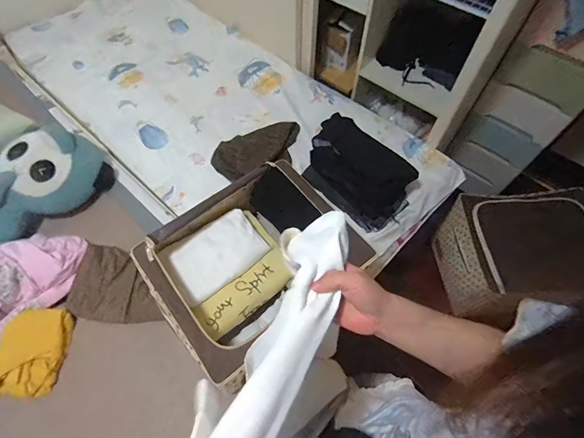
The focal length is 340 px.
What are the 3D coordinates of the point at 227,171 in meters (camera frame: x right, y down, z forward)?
(-0.237, -0.172, 1.228)

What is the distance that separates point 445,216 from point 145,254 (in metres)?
1.258

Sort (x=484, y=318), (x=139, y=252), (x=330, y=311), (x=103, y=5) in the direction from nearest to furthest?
(x=330, y=311) < (x=139, y=252) < (x=484, y=318) < (x=103, y=5)

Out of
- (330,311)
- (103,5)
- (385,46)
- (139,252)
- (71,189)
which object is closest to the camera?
(330,311)

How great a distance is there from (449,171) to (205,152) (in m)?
0.917

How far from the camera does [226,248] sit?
93.6 cm

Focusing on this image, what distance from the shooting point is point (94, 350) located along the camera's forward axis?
3.224ft

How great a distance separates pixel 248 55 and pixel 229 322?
1.211 meters

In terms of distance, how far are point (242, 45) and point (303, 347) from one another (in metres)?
1.545

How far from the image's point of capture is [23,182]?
1.087 m

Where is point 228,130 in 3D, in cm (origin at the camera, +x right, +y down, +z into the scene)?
(-25.7, -35.3, 135.0)

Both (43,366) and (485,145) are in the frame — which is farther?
(485,145)

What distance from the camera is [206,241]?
92.3 cm

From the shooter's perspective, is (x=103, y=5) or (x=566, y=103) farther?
(x=103, y=5)

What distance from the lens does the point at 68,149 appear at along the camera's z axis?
1.119 metres

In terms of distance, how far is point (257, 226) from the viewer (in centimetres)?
102.5

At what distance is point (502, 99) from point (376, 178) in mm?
591

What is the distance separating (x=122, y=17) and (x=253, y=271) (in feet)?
5.205

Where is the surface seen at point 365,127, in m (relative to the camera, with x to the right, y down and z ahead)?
(0.277, -0.347, 1.291)

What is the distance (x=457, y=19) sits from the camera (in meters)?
1.095

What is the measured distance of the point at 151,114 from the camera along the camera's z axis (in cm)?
140.6

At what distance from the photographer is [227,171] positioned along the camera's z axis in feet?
4.026
